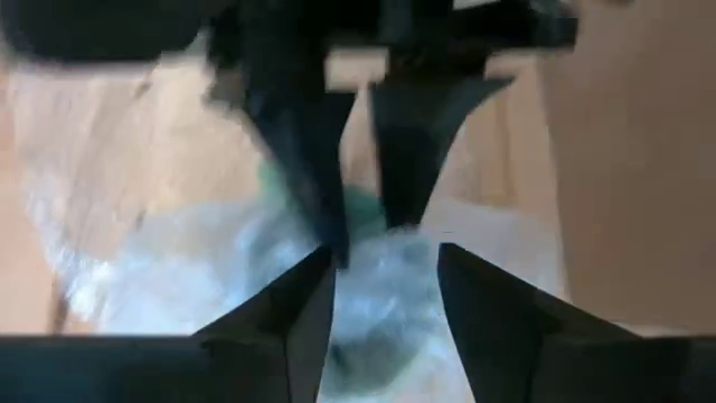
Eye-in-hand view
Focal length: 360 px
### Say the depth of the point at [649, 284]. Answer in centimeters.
21.2 cm

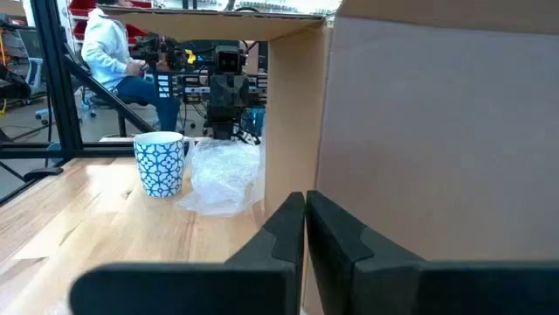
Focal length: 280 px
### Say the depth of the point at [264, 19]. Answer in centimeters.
18.1 cm

